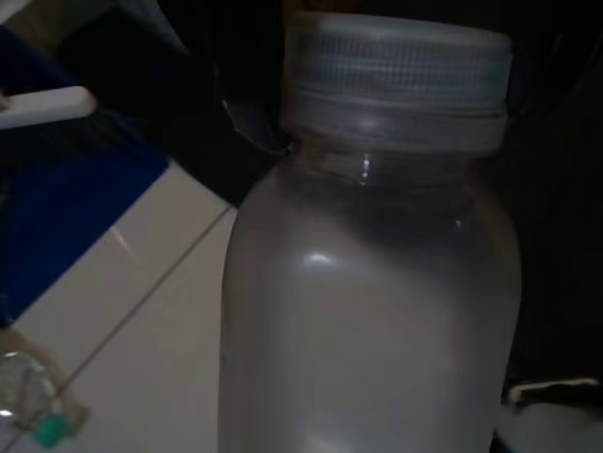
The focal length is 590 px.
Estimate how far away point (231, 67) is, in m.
0.08
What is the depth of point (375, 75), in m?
0.08
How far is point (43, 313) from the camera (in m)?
0.56
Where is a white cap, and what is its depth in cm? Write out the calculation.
Pixel: (387, 84)
Opposite edges: (286, 74), (504, 94)
Apparent span = sqrt((504 - 286)^2 + (94 - 74)^2) = 219 px
Actual span ≈ 3.2 cm
Distance = focal length * actual span / apparent span = 590 * 3.2 / 219 = 8.6 cm
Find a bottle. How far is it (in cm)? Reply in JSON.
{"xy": [371, 271], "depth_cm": 9.4}
